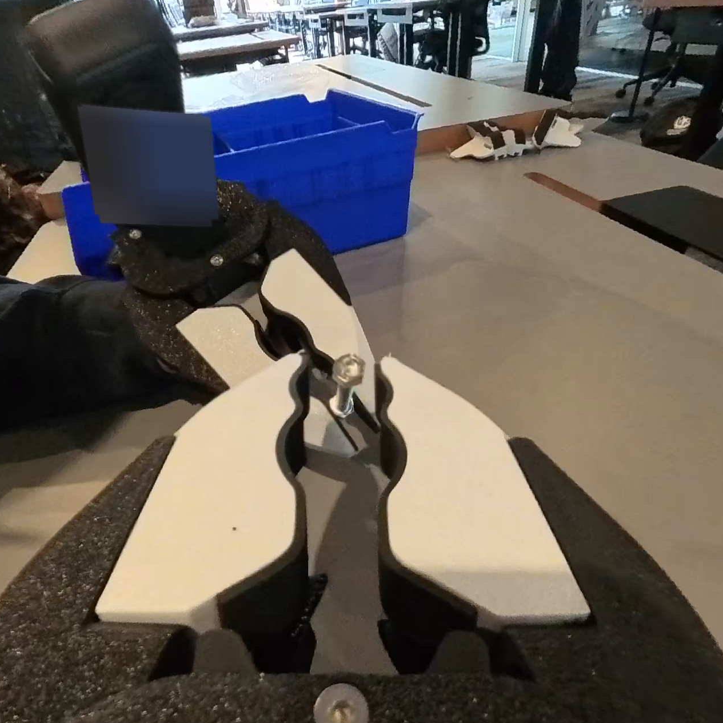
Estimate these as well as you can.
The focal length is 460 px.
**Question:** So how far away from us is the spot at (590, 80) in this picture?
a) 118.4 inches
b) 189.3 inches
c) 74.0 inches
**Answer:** b)

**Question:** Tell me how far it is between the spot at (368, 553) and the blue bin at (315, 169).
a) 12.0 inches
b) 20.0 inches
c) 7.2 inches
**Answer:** a)

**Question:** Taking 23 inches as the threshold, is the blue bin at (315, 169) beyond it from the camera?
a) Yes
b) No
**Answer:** b)

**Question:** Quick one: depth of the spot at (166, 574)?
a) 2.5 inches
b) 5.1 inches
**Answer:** a)

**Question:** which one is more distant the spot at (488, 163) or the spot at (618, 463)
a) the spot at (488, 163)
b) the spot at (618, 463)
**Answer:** a)

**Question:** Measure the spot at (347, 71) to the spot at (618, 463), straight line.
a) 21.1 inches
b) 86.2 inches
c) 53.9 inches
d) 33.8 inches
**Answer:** c)

